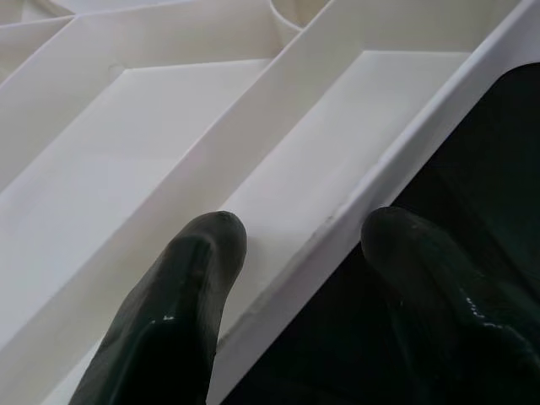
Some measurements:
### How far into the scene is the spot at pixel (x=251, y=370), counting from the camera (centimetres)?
10.3cm

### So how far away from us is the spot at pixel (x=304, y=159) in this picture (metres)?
0.131m

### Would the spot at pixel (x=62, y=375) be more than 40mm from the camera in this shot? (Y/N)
Y

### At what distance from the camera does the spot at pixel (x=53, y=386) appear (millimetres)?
107mm

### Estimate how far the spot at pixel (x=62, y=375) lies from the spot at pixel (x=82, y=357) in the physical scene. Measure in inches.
0.3in

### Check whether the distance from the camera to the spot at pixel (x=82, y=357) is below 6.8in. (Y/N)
Y

